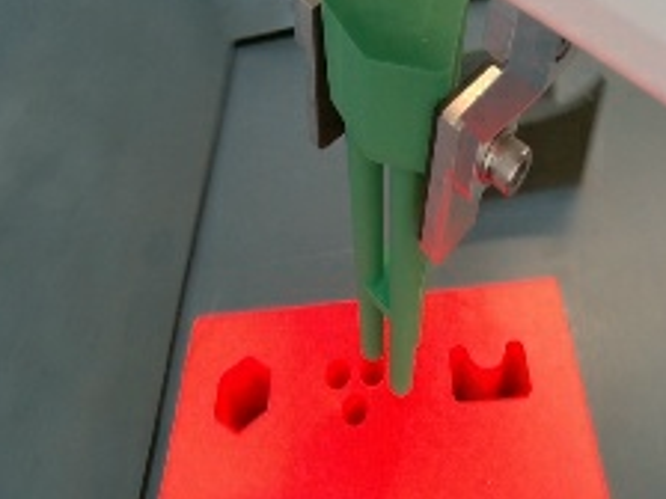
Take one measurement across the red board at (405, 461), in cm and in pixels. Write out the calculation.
Real size ≈ 22.8 cm
Opposite edges: (167, 461), (599, 461)
Size in the image = 599 - 167 = 432 px
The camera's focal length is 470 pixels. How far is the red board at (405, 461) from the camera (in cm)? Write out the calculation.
Depth = focal length * real size / size in the image = 470 * 22.8 / 432 = 24.8 cm
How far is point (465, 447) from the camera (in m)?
0.241
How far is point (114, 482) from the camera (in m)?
0.292
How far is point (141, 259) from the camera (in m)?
0.360
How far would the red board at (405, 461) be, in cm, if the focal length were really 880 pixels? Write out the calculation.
Depth = focal length * real size / size in the image = 880 * 22.8 / 432 = 46.4 cm
